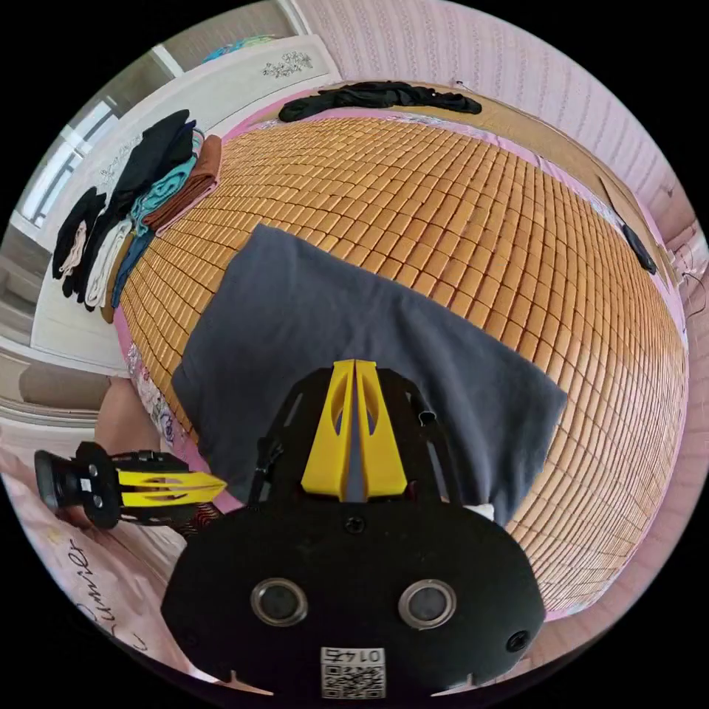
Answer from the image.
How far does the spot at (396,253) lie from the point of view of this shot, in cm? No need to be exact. 24 cm
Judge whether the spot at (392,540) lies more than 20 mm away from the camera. Yes
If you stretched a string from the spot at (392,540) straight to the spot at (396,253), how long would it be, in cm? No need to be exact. 27 cm
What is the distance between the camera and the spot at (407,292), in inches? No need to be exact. 9 in
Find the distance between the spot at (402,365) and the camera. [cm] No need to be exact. 21 cm
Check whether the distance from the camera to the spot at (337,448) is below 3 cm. No
